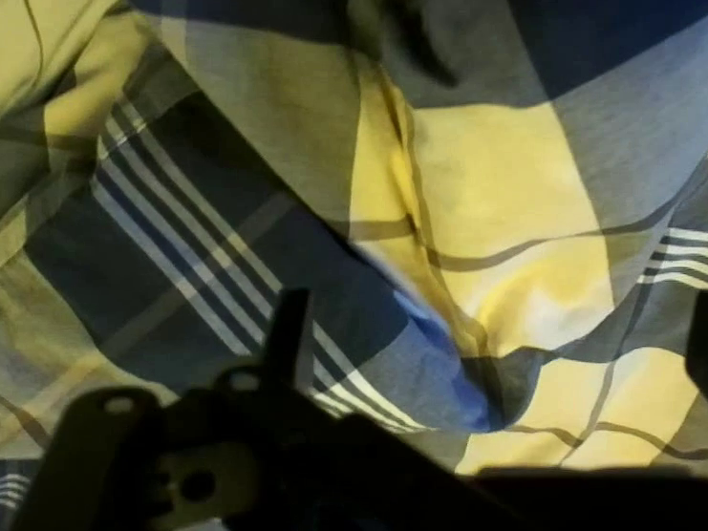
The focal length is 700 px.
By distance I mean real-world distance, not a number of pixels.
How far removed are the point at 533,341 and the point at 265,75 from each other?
181 mm

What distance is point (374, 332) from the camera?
1.096ft

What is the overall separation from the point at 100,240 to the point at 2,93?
12.7 cm

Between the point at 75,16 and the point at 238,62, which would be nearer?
the point at 238,62

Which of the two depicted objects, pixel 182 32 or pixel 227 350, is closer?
pixel 182 32

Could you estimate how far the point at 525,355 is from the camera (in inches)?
13.88

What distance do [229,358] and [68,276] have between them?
94 mm

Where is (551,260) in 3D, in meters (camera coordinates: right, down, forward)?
(0.087, -0.002, 0.306)

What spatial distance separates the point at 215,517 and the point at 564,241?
0.701ft

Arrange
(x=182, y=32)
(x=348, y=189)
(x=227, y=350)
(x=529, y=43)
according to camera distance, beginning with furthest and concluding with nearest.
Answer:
(x=227, y=350) > (x=348, y=189) > (x=182, y=32) > (x=529, y=43)

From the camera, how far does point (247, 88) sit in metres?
0.286

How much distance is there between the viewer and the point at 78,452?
0.323ft

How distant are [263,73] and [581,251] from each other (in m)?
0.154

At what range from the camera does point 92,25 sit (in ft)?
1.239

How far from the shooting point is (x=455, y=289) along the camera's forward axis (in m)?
0.328

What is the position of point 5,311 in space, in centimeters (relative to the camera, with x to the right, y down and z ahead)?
(-18.8, 2.5, 38.2)

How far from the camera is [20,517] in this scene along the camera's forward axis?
8.7cm

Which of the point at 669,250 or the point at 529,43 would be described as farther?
the point at 669,250

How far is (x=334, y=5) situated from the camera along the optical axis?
0.282 meters

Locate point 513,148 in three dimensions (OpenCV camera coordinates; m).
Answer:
(0.059, -0.043, 0.256)

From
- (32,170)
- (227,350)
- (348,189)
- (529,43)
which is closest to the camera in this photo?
(529,43)

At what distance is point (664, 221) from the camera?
29.0 centimetres

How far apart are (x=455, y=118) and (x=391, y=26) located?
0.046 meters
